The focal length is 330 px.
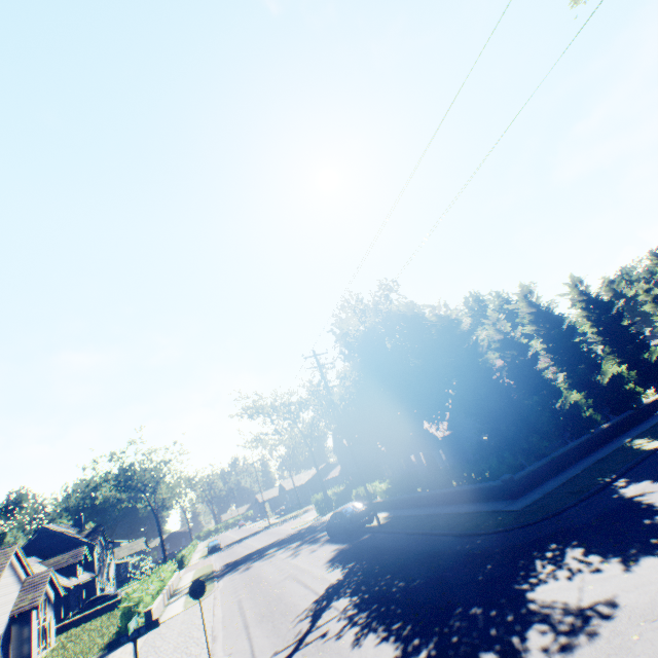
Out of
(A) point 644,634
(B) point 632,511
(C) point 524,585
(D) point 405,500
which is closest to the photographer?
(A) point 644,634

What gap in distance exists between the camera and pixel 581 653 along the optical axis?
513cm

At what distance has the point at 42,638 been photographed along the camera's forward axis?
26.2m

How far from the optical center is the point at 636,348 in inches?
932

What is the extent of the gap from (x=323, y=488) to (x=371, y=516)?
22.4 meters

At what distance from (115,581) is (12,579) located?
3126 cm

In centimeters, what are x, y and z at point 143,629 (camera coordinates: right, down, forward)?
(-411, 667, 729)

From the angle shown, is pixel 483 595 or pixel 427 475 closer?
pixel 483 595

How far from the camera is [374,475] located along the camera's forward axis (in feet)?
145

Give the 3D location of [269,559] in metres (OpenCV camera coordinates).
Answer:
(-4.38, 17.10, 24.38)

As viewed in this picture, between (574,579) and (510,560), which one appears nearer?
(574,579)

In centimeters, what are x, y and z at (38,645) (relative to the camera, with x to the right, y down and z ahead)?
(-2294, 2497, 2598)

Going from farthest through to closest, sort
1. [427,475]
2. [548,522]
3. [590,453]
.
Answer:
[427,475]
[590,453]
[548,522]

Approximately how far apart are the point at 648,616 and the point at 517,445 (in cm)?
1173

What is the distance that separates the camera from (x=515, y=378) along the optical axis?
20.0 m

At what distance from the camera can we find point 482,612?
7215 millimetres

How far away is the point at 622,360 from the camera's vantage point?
80.6 ft

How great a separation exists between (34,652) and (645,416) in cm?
4347

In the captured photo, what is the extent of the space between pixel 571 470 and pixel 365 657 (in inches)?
503

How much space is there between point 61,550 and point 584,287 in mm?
64548

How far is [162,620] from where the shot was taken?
18.6 metres

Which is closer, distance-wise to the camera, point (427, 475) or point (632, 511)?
point (632, 511)

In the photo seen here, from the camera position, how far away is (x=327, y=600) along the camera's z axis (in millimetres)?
11617
